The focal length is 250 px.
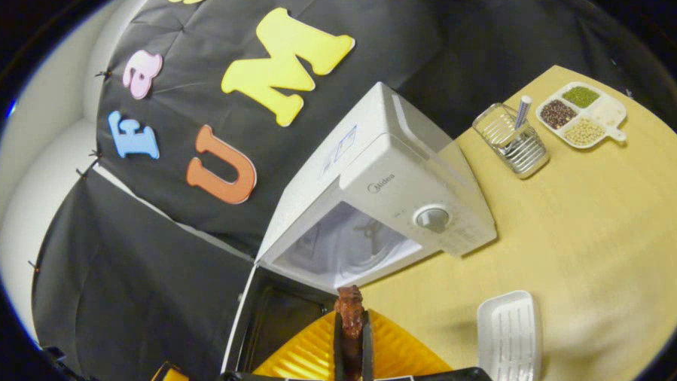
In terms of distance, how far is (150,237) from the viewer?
2.743 ft

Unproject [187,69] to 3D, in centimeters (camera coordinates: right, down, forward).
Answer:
(-49.0, -47.2, 58.4)

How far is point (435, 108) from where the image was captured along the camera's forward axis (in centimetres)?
60.5

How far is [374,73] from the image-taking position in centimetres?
57.4

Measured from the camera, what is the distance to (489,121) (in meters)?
0.36

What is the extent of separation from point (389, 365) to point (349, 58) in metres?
0.68

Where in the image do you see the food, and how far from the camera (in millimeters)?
[351,333], 101 millimeters

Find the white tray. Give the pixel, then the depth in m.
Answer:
[510, 341], 0.174 m

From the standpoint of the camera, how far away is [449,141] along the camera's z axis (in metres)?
0.45

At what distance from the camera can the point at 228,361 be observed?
0.30m

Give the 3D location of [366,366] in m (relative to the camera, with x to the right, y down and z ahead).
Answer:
(0.010, 0.074, 0.068)

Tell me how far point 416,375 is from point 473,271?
1.024 ft

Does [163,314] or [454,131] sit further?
[163,314]

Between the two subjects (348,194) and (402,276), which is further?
(402,276)

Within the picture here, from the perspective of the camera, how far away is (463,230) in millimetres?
288

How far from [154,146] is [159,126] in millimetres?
120

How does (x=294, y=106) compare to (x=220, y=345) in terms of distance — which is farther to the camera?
(x=220, y=345)

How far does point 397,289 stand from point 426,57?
633 millimetres

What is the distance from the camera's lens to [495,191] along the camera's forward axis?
0.36 meters
